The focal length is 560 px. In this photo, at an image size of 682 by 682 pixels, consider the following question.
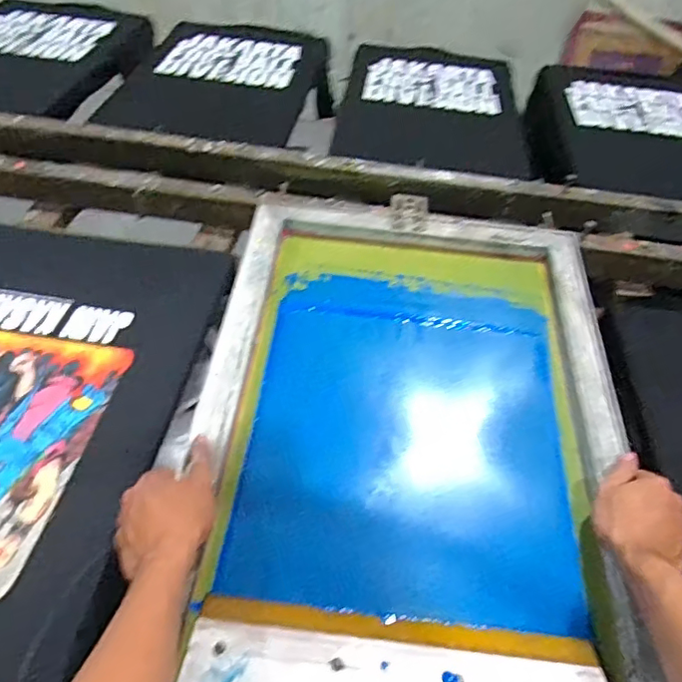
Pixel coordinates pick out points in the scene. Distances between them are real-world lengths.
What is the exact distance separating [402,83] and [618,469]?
3.416 feet

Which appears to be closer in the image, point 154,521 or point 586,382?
point 154,521

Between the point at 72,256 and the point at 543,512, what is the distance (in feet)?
2.659

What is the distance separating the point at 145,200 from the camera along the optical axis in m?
0.927

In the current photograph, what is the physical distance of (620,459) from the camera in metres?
0.590

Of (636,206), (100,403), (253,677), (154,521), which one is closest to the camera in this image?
(253,677)

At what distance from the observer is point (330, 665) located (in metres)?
0.459

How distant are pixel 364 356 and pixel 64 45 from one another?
115.3 cm

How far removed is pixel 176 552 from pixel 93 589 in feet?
0.537

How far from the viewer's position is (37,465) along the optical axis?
599 mm

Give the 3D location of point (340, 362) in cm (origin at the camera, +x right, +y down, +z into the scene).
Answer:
(-0.1, 2.9, 74.1)

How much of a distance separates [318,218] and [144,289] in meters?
0.323

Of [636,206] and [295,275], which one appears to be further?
[636,206]

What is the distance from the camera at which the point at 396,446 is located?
0.690m

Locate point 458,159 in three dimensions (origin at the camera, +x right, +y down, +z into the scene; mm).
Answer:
(271, -421, 1286)

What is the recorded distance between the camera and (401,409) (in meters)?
0.721

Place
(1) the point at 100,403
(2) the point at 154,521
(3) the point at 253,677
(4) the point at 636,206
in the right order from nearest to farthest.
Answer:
(3) the point at 253,677
(2) the point at 154,521
(1) the point at 100,403
(4) the point at 636,206

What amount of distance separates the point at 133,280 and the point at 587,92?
3.707ft

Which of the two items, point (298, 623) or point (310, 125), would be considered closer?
point (298, 623)

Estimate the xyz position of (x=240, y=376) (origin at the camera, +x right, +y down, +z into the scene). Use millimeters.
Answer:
(-116, 41, 643)

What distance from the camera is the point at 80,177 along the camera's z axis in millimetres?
934

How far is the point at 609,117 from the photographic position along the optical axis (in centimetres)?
123.9

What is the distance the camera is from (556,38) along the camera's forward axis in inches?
89.63
